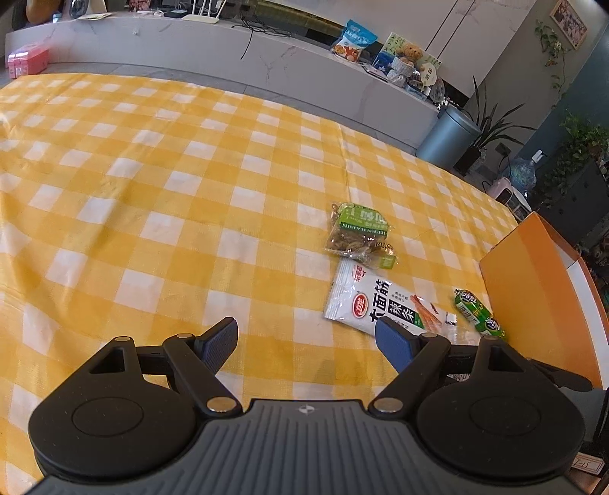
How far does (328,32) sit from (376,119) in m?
0.646

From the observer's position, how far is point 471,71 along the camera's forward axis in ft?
4.725

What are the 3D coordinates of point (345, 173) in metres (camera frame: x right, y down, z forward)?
(0.046, -0.101, 0.353)

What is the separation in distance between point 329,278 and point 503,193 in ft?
6.199

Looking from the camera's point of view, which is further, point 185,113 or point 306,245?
point 185,113

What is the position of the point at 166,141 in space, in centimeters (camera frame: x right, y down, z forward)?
(-15.7, -12.1, 26.7)

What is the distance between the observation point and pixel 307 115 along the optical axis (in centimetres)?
41.7

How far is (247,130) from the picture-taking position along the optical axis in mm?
333

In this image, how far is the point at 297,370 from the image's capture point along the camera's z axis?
0.182 metres

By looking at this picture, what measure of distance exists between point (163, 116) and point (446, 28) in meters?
1.894

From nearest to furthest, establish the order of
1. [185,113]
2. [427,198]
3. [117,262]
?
[117,262] < [185,113] < [427,198]

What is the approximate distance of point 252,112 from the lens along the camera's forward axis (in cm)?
36.5

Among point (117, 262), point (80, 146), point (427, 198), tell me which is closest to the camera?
point (117, 262)

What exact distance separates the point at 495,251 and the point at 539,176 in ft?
8.699

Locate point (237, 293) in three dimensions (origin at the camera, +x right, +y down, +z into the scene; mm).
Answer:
(-52, 30, 201)

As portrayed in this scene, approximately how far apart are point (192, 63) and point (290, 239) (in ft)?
5.263

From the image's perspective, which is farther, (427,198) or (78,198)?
(427,198)

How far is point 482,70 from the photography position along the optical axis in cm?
141.9

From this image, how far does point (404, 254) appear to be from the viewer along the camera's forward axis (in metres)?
0.300

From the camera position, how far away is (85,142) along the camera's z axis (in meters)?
0.221

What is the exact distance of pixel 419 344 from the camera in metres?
0.105

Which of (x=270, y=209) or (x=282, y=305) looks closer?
(x=282, y=305)

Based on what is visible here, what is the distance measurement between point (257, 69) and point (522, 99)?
200.1 centimetres
